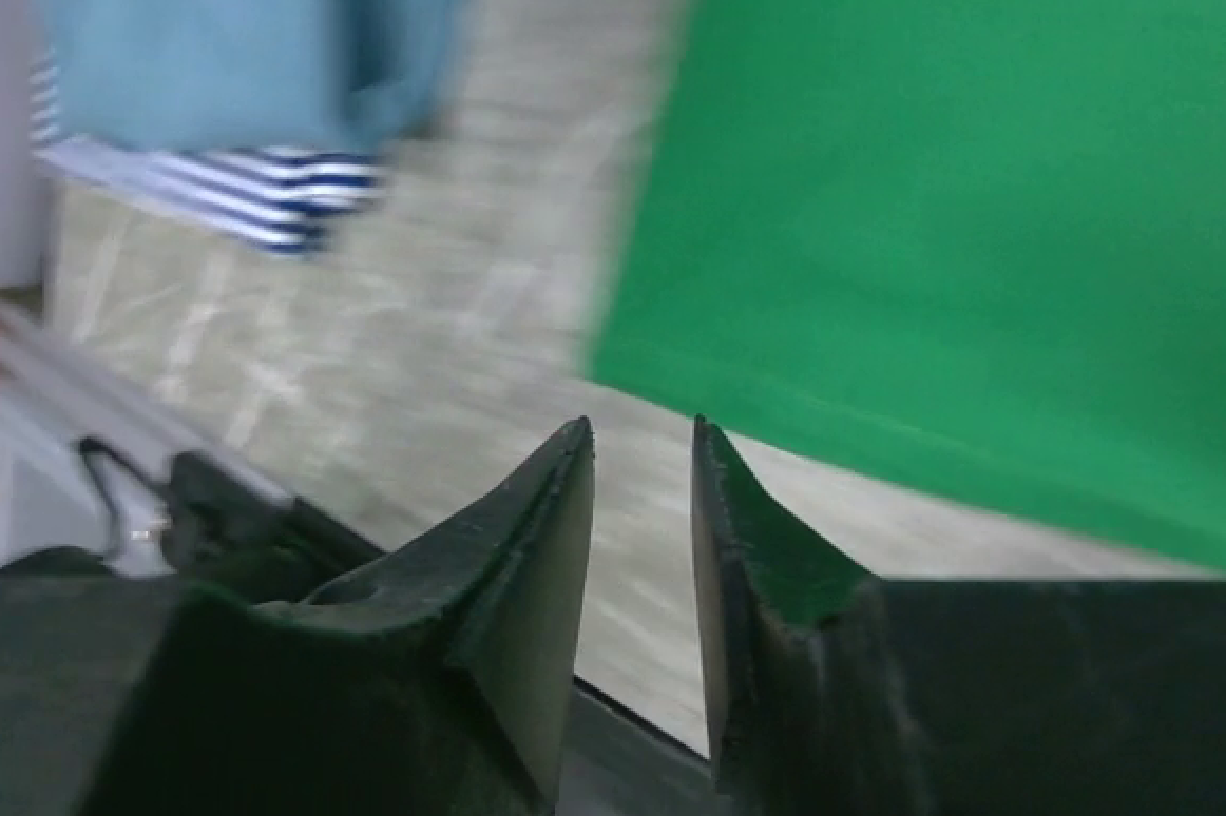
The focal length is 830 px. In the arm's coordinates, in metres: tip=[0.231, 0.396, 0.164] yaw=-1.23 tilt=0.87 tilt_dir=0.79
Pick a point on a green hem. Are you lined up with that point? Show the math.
Green hem: at (906, 471)
Going straight down, the gripper lands at: (860, 350)
Error right in the image ≈ 0.015 m
Error up in the image ≈ -0.040 m
Image right, in the arm's axes = (cos(yaw), sin(yaw)) = (cos(-1.23), sin(-1.23)) = (0.334, -0.942)
Image up, in the arm's axes = (-sin(yaw), cos(yaw)) = (0.942, 0.334)
Move = error right × image right + error up × image up = 0.015 × (0.334, -0.942) + (-0.040) × (0.942, 0.334) = (-0.033, -0.027) m
Target = tip + move = (0.231, 0.396) + (-0.033, -0.027) = (0.198, 0.369) m
Length of the move = √((-0.033)² + (-0.027)²) = 0.043 m
Lined up (within 0.02 m)? 0.043 ≥ 0.02, so no
